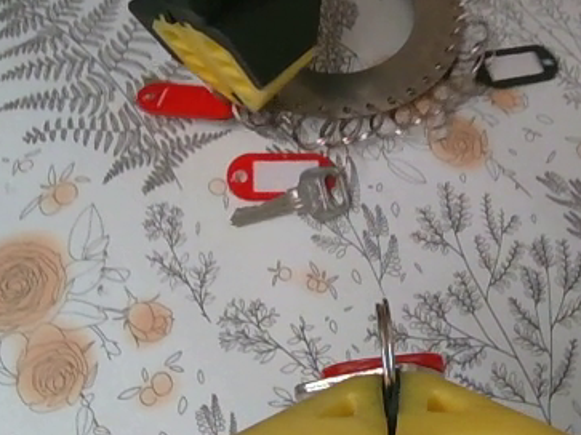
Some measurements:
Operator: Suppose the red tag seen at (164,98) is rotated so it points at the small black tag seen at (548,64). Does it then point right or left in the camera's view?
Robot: Right
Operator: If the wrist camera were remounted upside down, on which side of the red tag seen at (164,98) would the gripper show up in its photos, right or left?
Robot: Left
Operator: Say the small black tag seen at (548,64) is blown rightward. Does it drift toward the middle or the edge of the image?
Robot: The edge
